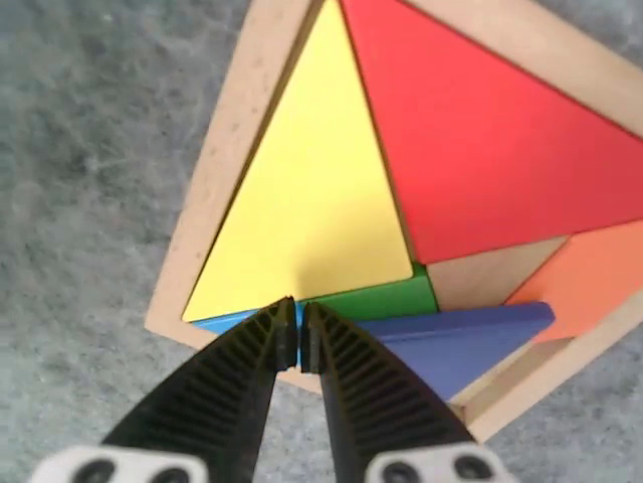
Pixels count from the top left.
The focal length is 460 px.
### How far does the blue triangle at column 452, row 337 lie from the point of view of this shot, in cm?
Approximately 12.5 cm.

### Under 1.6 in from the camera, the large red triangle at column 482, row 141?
No.

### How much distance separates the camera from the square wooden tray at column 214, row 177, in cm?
Approximately 11.1 cm.

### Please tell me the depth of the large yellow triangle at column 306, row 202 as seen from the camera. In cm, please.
Approximately 11.3 cm.

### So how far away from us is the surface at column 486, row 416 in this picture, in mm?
Approximately 154 mm.

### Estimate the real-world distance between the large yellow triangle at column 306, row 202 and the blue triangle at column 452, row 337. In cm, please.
Approximately 5.5 cm.

